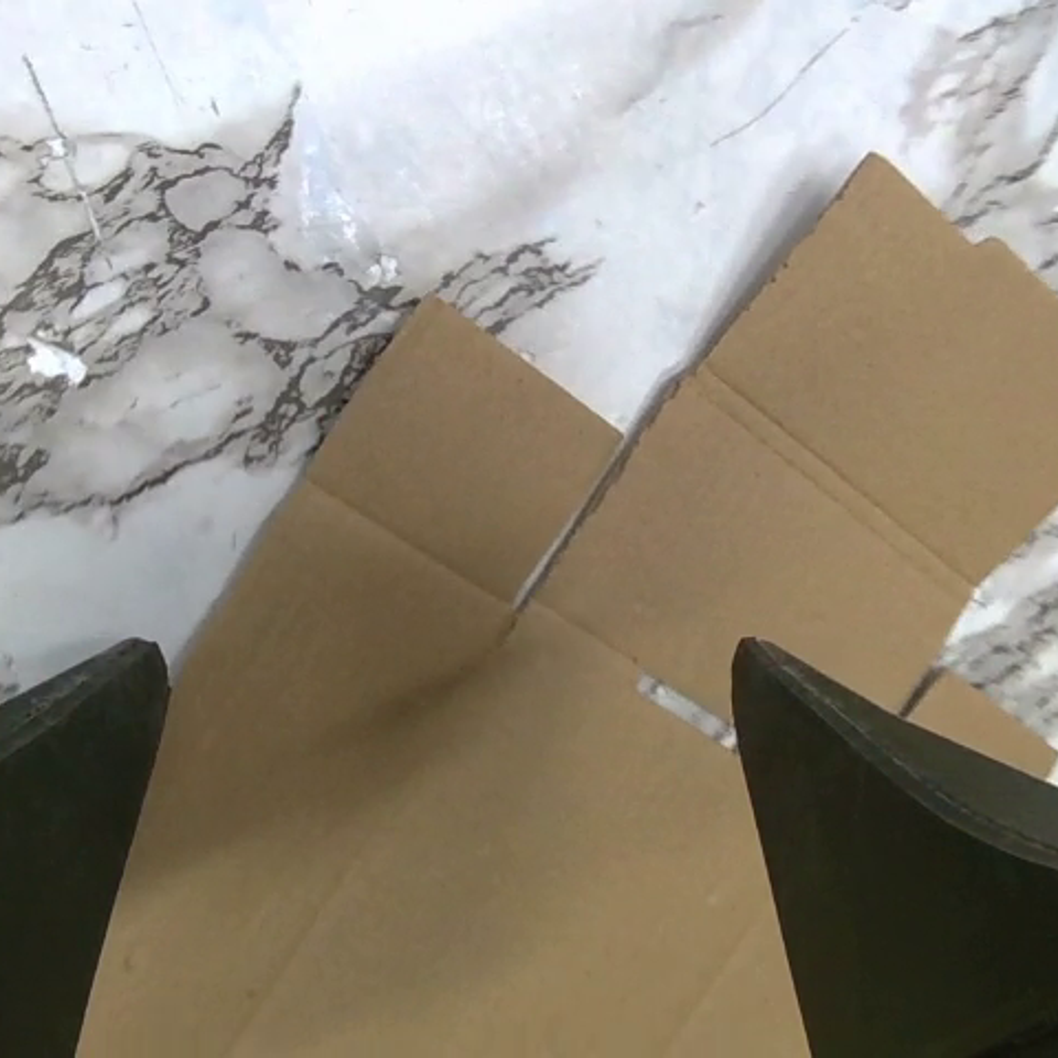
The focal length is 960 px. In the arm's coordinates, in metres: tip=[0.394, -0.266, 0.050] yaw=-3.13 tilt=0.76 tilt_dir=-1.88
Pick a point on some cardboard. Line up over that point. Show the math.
Cardboard: pixel (446, 865)
Spot straight below the gripper: (406, 617)
Gap right in the picture ≈ 0.008 m
Gap up in the picture ≈ -0.052 m
Picture right, in the arm's axes = (cos(yaw), sin(yaw)) = (cos(-3.13), sin(-3.13)) = (-1.000, -0.012)
Picture up, in the arm's axes = (-sin(yaw), cos(yaw)) = (0.012, -1.000)
Move = gap right · picture right + gap up · picture up = 0.008 · (-1.000, -0.012) + (-0.052) · (0.012, -1.000) = (-0.009, 0.052) m
Target = tip + move = (0.394, -0.266) + (-0.009, 0.052) = (0.385, -0.214) m
Distance to move = √((-0.009)² + 0.052²) = 0.053 m
Lined up to begin with (within 0.02 m)? 0.053 ≥ 0.02, so no
